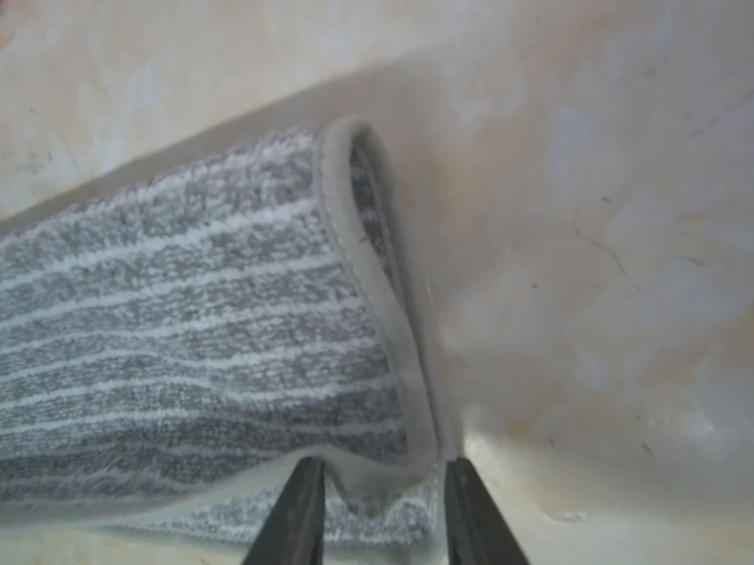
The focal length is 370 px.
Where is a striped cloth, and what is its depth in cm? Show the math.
Pixel: (149, 344)
Opposite edges: (85, 202), (179, 497)
Apparent size = √((179 − 85)² + (497 − 202)²) = 310 px
Real size ≈ 9.8 cm
Distance from the camera = focal length × real size / apparent size = 370 × 9.8 / 310 = 11.7 cm
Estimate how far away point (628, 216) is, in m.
0.085
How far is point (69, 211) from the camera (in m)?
0.114
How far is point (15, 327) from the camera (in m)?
0.141
